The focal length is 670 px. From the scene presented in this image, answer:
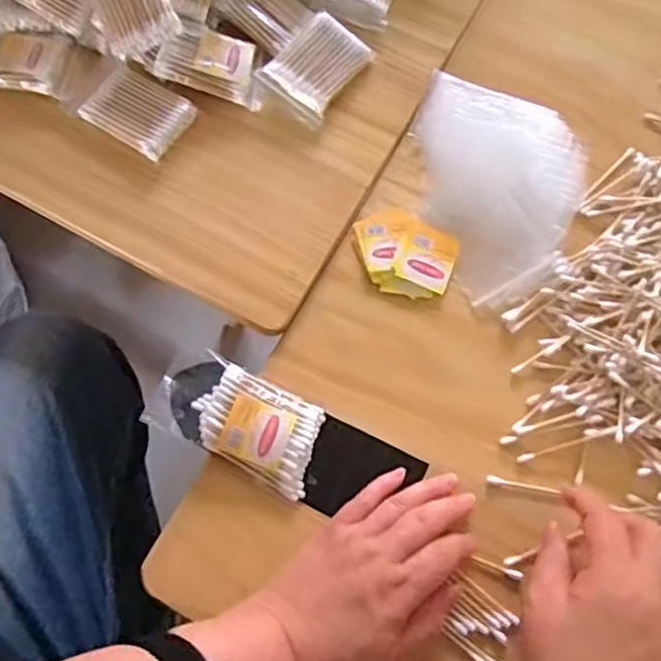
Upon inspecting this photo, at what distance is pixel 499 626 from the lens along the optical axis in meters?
0.438

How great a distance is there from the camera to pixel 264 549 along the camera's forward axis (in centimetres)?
44.0

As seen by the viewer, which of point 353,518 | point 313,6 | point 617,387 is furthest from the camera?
point 313,6

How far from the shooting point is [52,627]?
0.436 metres

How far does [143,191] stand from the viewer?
525 millimetres

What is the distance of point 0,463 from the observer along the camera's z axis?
475 millimetres

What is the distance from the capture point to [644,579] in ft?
1.253

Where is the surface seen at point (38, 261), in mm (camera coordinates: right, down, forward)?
(-439, -104, 993)

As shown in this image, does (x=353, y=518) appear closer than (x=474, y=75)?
Yes

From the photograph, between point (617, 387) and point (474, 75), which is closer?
point (617, 387)

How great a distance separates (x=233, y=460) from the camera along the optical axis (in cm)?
45.1

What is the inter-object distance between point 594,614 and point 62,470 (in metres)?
0.363

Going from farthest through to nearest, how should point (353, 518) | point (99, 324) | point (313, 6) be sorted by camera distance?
1. point (99, 324)
2. point (313, 6)
3. point (353, 518)

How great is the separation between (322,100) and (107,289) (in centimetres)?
60.7

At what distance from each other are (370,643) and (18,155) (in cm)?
46.5

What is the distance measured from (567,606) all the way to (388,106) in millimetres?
378

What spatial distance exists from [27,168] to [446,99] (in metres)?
0.360

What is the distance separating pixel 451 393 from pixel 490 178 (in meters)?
0.169

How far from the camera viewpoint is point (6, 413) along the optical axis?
496 mm

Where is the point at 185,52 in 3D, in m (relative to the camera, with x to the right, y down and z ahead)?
(-0.114, -0.219, 0.510)

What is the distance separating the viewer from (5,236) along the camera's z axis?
98.0 centimetres

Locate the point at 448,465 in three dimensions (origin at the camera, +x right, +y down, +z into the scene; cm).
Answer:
(8.1, 9.2, 47.1)
